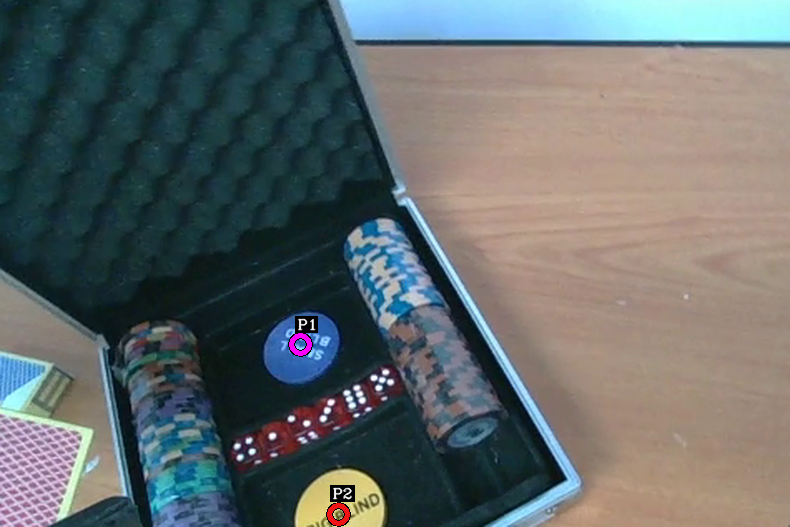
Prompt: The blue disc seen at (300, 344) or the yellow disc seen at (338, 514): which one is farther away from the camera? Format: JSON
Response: {"answer": "blue disc"}

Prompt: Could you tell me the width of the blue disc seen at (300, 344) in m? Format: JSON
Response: {"answer_m": 0.046}

